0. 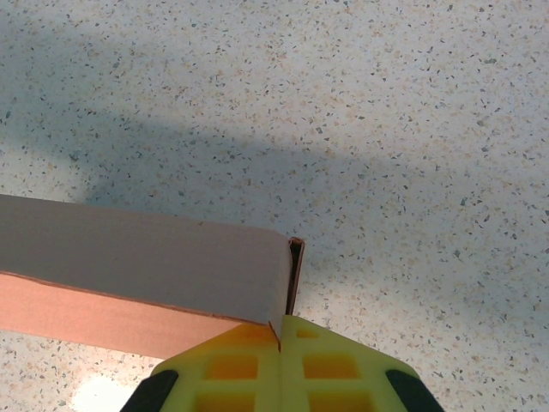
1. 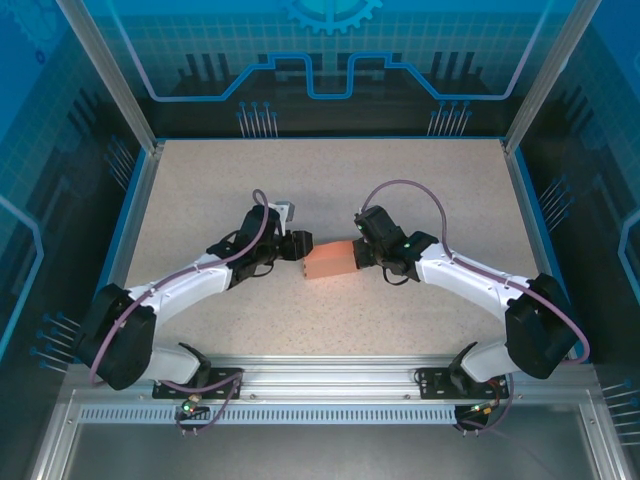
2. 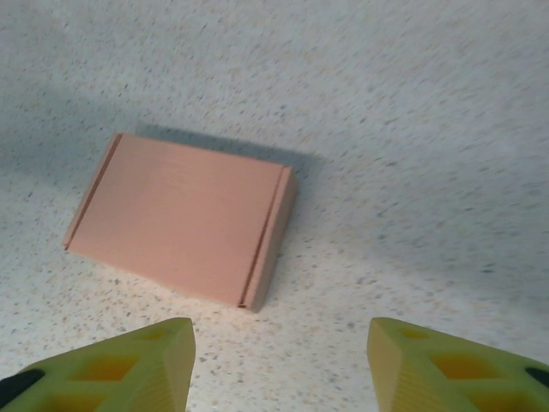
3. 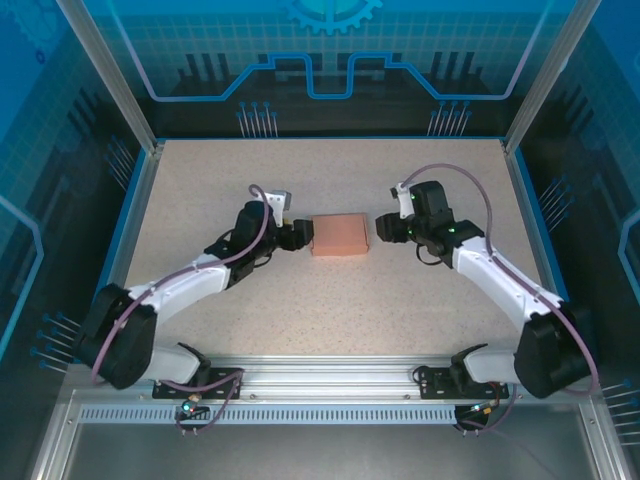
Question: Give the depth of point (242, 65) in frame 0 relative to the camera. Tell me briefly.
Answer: Depth: 231 millimetres.

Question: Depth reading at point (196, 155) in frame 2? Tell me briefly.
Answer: Roughly 251 millimetres.

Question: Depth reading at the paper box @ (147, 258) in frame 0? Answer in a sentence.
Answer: That's 91 millimetres.

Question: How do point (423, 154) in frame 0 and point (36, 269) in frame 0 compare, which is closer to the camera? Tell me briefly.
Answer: Point (36, 269) in frame 0.

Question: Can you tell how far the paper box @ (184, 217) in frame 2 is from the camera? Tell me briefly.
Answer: Around 237 millimetres.

